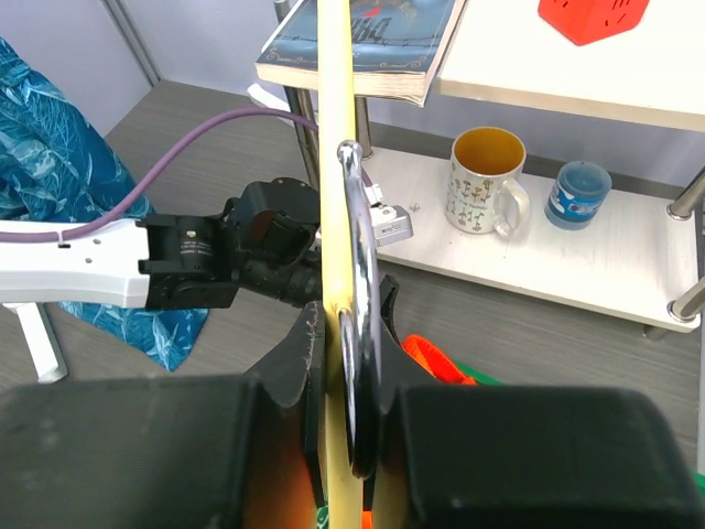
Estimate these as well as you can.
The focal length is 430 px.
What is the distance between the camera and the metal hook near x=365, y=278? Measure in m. 0.104 m.
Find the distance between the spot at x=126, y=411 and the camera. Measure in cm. 3.3 cm.
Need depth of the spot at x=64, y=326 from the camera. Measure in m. 0.660 m.
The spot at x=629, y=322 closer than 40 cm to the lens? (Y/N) N.
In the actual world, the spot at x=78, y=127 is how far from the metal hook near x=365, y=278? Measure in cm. 41.8 cm.
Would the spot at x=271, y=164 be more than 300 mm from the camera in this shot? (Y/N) Y.
